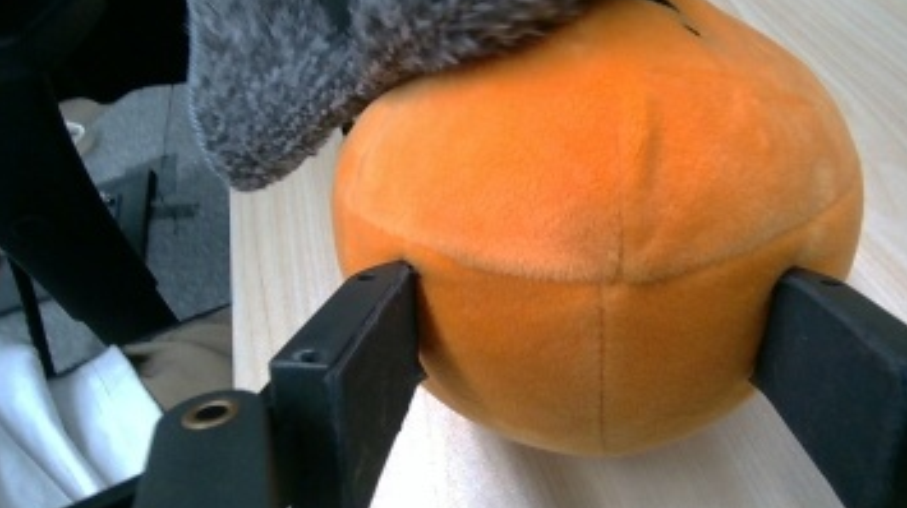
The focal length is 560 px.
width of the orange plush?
3.1in

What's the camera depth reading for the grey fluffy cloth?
3.7in

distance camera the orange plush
3.1in

